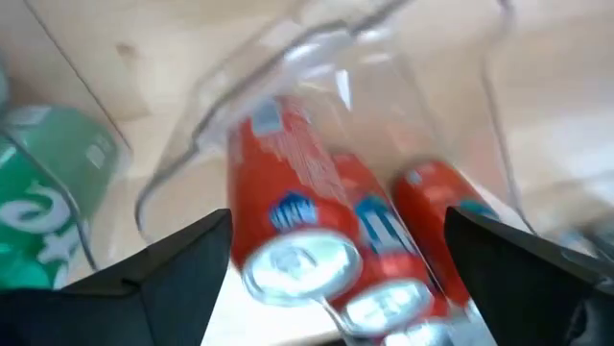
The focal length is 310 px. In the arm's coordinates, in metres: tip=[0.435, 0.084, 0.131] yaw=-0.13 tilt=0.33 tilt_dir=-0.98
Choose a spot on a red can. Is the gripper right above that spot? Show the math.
Red can: at (432, 187)
Where the gripper would land: (272, 79)
Error right in the image ≈ 0.128 m
Error up in the image ≈ -0.088 m
Image right, in the arm's axes = (cos(yaw), sin(yaw)) = (cos(-0.13), sin(-0.13)) = (0.992, -0.130)
Image up, in the arm's axes = (-sin(yaw), cos(yaw)) = (0.130, 0.992)
Move = error right * image right + error up * image up = 0.128 * (0.992, -0.130) + (-0.088) * (0.130, 0.992) = (0.116, -0.104) m
New position = tip + move = (0.435, 0.084) + (0.116, -0.104) = (0.551, -0.020) m
Distance to move = sqrt(0.116^2 + (-0.104)^2) = 0.156 m
Lined up (within 0.02 m)? 0.156 >= 0.02, so no
